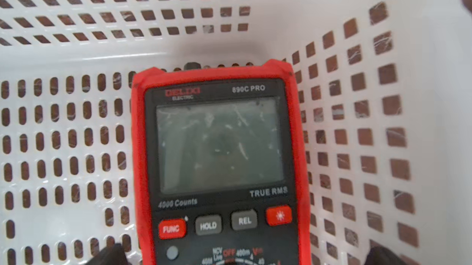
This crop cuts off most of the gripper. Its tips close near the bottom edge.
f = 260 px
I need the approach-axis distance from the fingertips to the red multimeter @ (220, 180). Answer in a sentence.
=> Ignoring sideways offset, the red multimeter @ (220, 180) is ahead of the fingertips along the gripper's pointing direction by 1.1 inches.
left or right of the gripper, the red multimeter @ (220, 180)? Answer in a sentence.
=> Horizontally, the red multimeter @ (220, 180) is offset from the gripper to the left.
